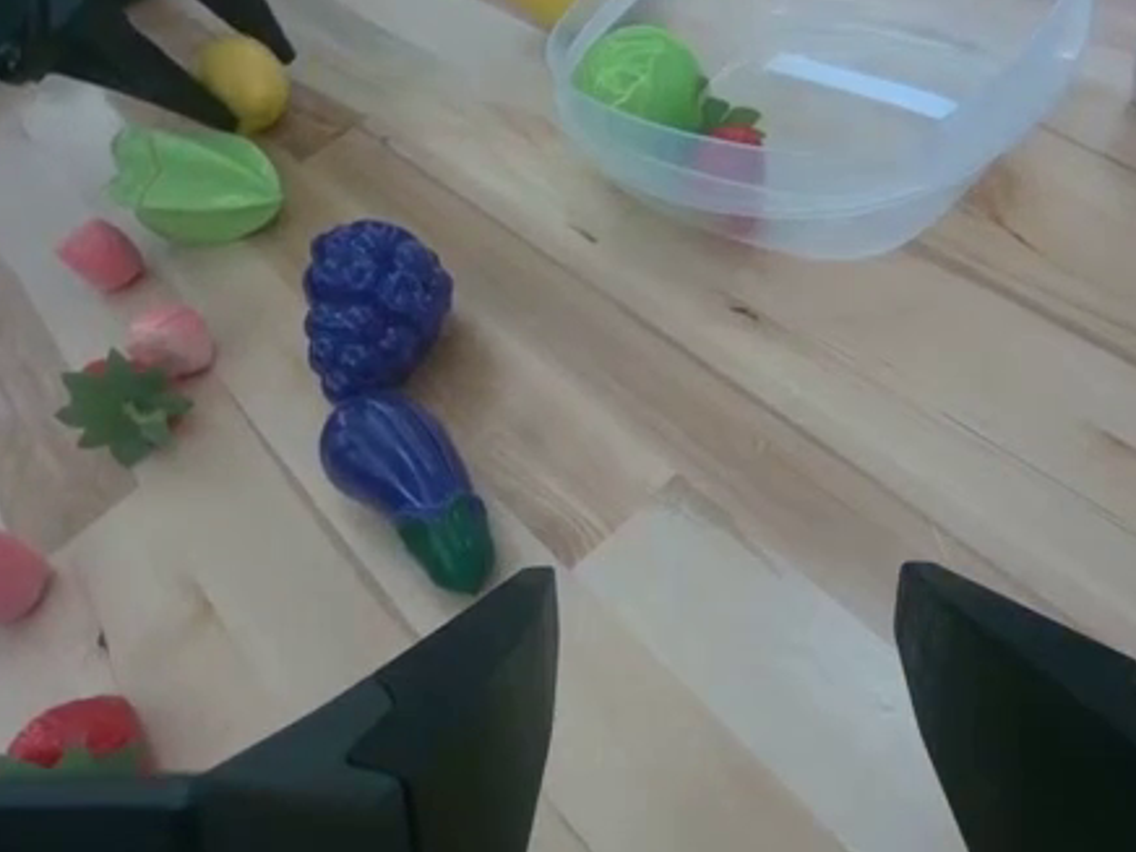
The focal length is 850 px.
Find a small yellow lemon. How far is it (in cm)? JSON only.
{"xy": [243, 84], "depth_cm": 38.5}
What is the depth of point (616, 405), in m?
0.278
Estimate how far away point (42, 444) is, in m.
0.327
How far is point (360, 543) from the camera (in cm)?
26.9
